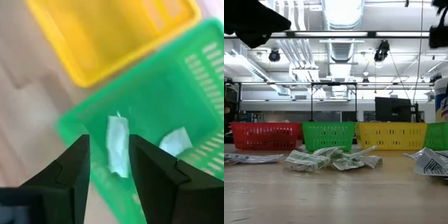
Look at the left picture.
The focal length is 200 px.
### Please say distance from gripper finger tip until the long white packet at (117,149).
0.10 meters

